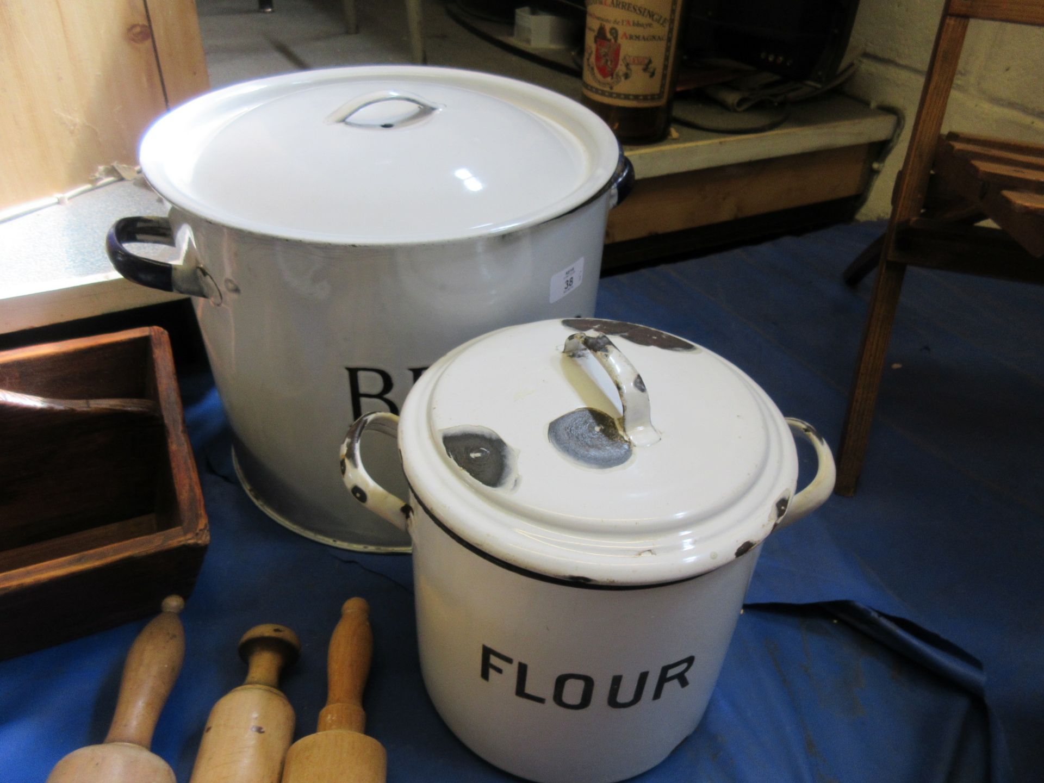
> Planning a pinch grasp: is the turned wooden handle at (149, 676) narrower than the 0.8 inches finger gap? Write 1 for yes and 0 for no.
0
> If I'm looking through this camera, how far away is the wooden chair leg at (868, 376)?
35.7 inches
> What's your best estimate of how long the turned wooden handle at (149, 676) is?
4.0 inches
> Quick check: how far is the enamel bread bin lid at (378, 154) from the turned wooden handle at (149, 676)?
14.9 inches
> How long would the enamel bread bin lid at (378, 154) be if I held it up to a ruler?
13.0 inches
